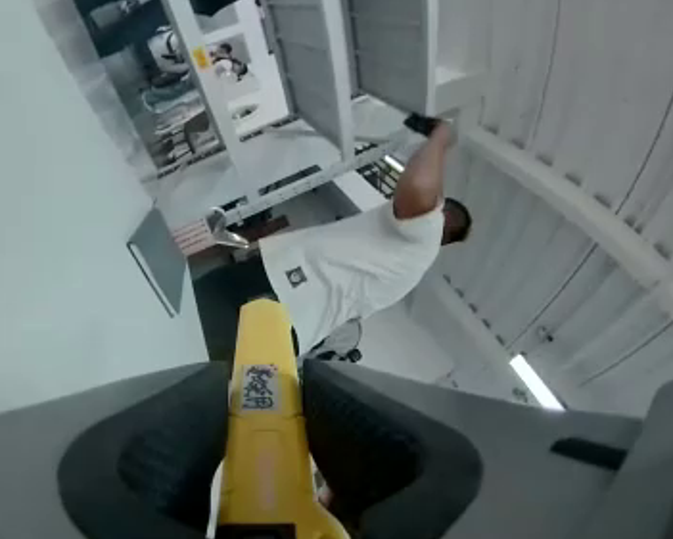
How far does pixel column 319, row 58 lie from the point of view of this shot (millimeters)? 928 millimeters.
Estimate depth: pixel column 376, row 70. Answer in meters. 1.356 meters.
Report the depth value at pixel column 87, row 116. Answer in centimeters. 33.8 centimeters.
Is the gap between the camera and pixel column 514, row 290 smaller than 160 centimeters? No.
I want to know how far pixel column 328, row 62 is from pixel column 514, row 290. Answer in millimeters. 2922 millimeters.
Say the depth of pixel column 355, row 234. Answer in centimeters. 99.8 centimeters.
